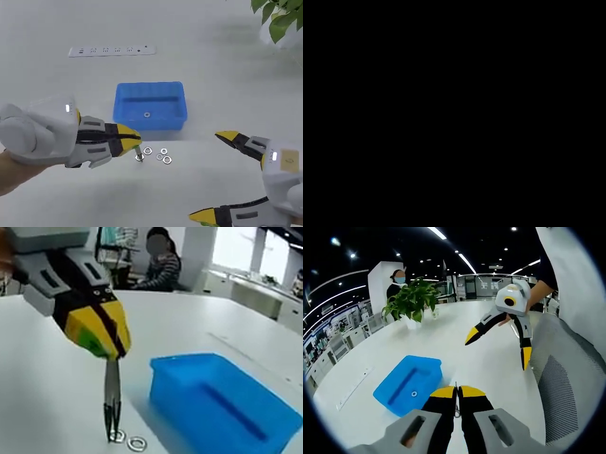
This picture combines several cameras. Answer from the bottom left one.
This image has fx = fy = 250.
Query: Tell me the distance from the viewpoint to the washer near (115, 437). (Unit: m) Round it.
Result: In this image, the depth of the washer near (115, 437) is roughly 0.23 m.
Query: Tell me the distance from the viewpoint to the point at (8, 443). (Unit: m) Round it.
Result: In this image, the depth of the point at (8, 443) is roughly 0.19 m.
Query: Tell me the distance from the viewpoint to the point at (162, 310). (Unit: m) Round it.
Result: In this image, the depth of the point at (162, 310) is roughly 0.75 m.
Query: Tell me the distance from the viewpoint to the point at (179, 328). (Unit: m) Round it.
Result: In this image, the depth of the point at (179, 328) is roughly 0.61 m.
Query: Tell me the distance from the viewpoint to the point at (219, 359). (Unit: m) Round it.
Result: In this image, the depth of the point at (219, 359) is roughly 0.35 m.
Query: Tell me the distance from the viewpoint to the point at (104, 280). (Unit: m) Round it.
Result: In this image, the depth of the point at (104, 280) is roughly 0.22 m.
